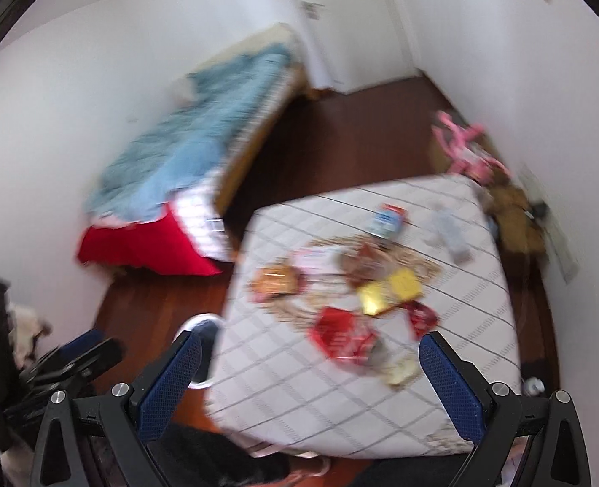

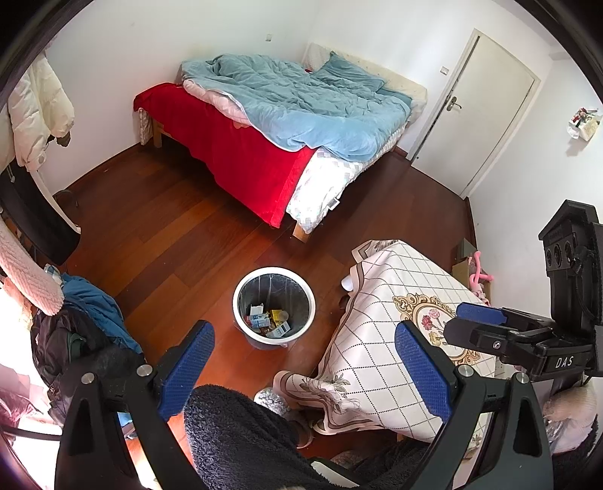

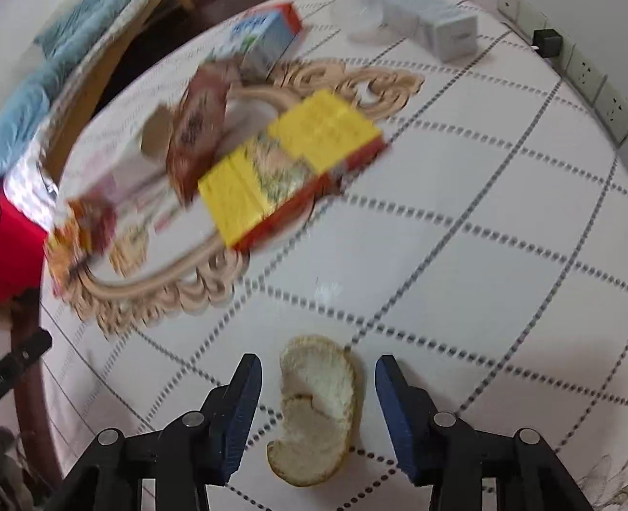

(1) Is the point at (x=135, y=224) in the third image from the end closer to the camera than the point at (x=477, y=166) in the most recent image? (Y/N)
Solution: N
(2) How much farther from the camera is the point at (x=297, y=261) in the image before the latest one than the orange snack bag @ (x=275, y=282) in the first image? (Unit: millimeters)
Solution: 596
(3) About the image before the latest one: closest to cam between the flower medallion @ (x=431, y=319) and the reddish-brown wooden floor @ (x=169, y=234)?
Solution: flower medallion
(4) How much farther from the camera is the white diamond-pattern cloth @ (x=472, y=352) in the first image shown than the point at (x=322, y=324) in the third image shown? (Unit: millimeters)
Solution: 173
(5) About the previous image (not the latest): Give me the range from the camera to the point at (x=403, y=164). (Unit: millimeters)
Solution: 2351
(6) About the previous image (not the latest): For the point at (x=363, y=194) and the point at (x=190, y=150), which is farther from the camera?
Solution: point at (x=363, y=194)
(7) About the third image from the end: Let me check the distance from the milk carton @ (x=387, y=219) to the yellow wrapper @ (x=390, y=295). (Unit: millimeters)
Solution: 159
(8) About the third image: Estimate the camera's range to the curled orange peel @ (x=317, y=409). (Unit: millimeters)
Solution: 122
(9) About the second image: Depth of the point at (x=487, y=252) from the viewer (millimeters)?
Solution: 1450
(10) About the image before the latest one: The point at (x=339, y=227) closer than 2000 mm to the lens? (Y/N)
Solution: Y
